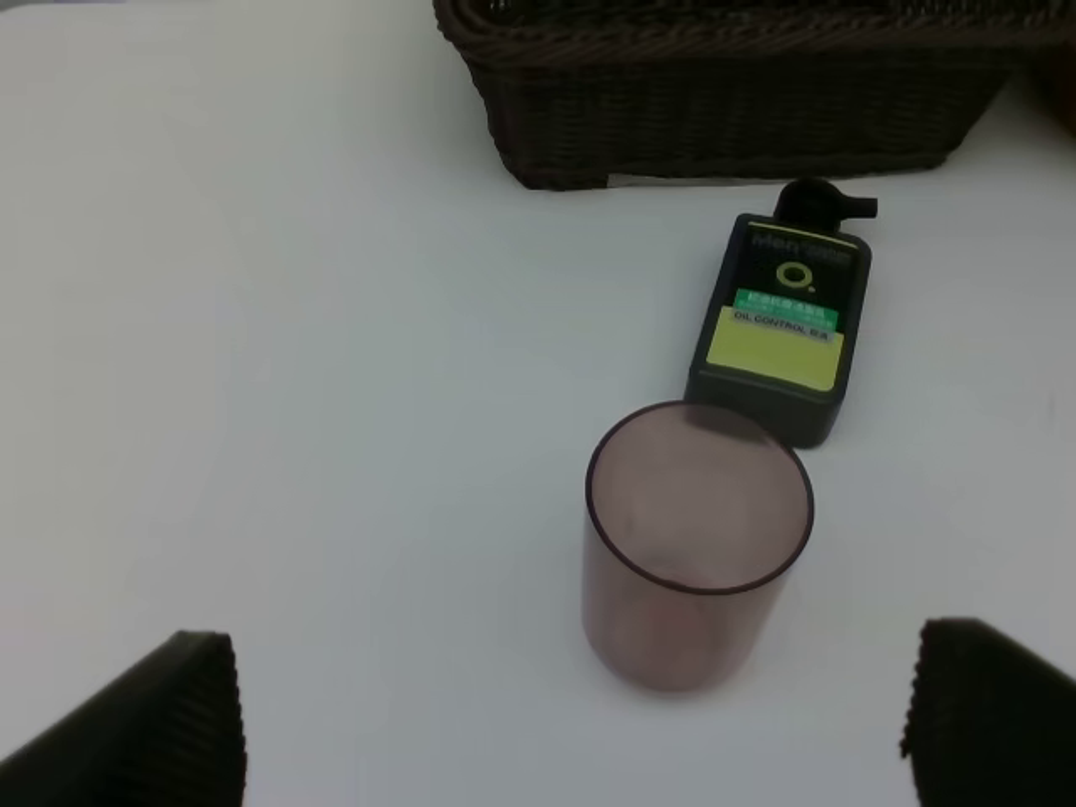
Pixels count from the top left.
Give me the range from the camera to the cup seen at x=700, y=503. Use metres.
0.362 metres from the camera.
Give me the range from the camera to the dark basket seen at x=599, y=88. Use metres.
0.474 metres from the camera.
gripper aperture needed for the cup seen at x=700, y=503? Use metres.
I'd estimate 0.063 metres.
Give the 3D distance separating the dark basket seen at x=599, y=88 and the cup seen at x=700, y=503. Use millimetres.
Around 216 millimetres.
